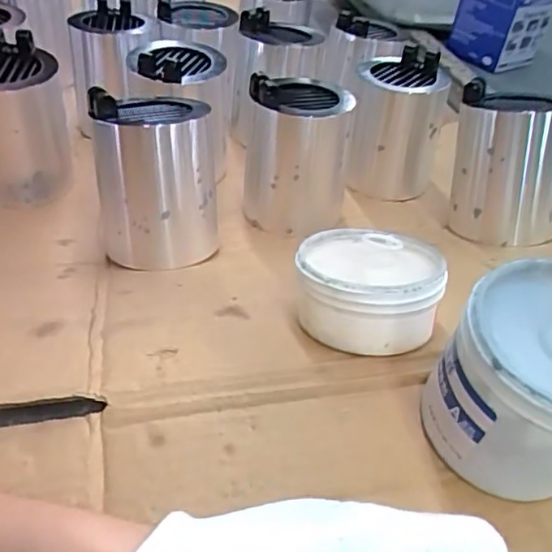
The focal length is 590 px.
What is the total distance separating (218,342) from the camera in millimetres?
332

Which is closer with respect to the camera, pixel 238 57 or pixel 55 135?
pixel 55 135

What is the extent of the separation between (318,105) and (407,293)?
9.40 inches

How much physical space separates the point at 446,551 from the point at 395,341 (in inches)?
6.55

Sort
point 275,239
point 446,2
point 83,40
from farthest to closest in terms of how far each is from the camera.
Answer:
point 446,2
point 83,40
point 275,239

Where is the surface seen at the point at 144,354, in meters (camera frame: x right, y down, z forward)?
(-0.071, 0.042, 0.318)

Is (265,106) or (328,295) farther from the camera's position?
(265,106)

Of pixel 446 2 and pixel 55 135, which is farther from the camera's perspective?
pixel 446 2

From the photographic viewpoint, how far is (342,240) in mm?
371

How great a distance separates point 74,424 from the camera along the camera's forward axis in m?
0.283

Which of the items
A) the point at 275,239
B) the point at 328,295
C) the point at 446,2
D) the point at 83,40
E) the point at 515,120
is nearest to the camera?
the point at 328,295

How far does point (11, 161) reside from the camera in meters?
0.496

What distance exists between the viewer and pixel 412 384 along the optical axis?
0.319 m

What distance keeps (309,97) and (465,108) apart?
128mm

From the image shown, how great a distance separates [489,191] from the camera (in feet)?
1.578

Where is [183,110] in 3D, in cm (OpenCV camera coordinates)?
(-6.9, -12.3, 44.0)

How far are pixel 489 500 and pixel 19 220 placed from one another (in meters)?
0.429

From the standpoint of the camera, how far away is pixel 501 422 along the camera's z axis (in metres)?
0.243

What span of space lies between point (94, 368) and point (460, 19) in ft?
2.655

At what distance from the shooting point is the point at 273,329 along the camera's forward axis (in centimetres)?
34.6

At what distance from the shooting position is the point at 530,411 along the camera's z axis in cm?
22.8

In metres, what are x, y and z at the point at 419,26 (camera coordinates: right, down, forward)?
(0.222, -0.387, 0.917)

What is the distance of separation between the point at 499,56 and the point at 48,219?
67.6 centimetres
